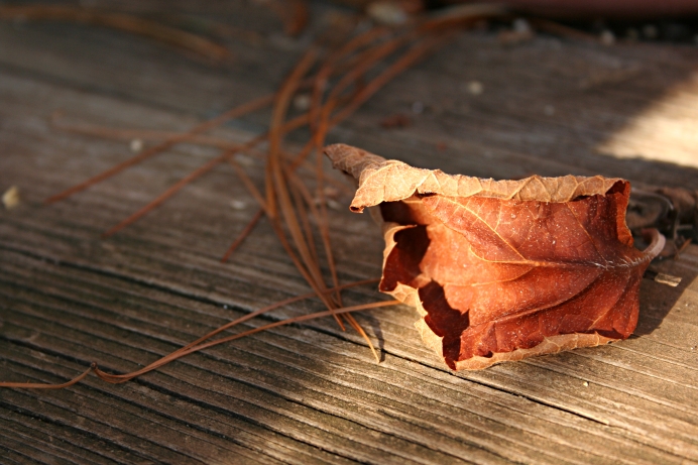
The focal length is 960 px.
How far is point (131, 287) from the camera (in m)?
0.248
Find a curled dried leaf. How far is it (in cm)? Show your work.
Location: (503, 256)
Edge pixels: (352, 208), (636, 296)
Span in the image = sqrt((636 - 352)^2 + (296 - 208)^2) = 297 px
Real span: about 6.5 cm
Distance = focal length * real span / span in the image = 960 * 6.5 / 297 = 21.0 cm
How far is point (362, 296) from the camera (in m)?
0.238
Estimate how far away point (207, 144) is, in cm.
31.0
